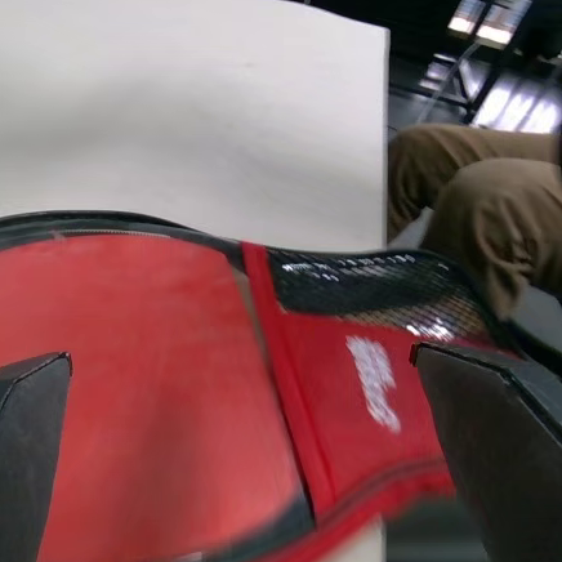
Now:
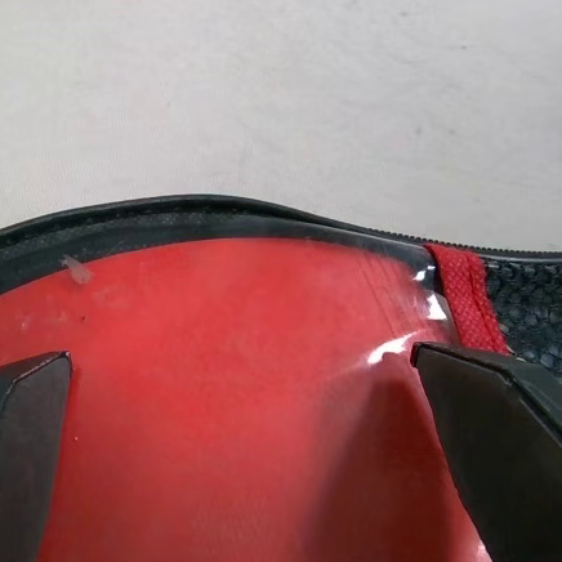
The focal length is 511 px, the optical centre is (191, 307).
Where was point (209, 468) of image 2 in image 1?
[113, 328]
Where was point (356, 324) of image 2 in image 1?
[196, 273]
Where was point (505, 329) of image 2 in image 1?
[273, 278]
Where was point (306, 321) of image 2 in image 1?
[170, 270]
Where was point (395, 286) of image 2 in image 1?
[218, 257]
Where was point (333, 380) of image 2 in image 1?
[180, 295]
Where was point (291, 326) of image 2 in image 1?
[162, 271]
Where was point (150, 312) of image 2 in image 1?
[88, 259]
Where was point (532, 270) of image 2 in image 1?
[289, 252]
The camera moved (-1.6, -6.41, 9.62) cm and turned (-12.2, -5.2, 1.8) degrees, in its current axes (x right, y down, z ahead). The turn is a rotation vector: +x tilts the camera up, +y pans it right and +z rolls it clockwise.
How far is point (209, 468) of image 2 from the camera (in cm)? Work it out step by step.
In image 1: (113, 328)
Lens distortion: small
Without the rotation = (113, 328) rotated by (12.2, 5.2, -1.8) degrees = (158, 220)
Parallax in y = 220 - 468 = -248 px
Pixels from centre = 220 - 307 = -87 px
Depth = (focal length · move down - pixels from centre · move ahead) / parallax = (511 · (-6.41) - (-87) · 9.62) / (-248) = (-3275.51 - (-836.94)) / (-248) = -2438.57 / (-248) = 9.8 cm
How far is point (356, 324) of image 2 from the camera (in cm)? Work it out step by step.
In image 1: (196, 273)
Lens distortion: small
Without the rotation = (196, 273) rotated by (12.2, 5.2, -1.8) degrees = (241, 159)
Parallax in y = 159 - 324 = -165 px
Pixels from centre = 159 - 307 = -148 px
Depth = (focal length · move down - pixels from centre · move ahead) / parallax = (511 · (-6.41) - (-148) · 9.62) / (-165) = (-3275.51 - (-1423.76)) / (-165) = -1851.75 / (-165) = 11.2 cm
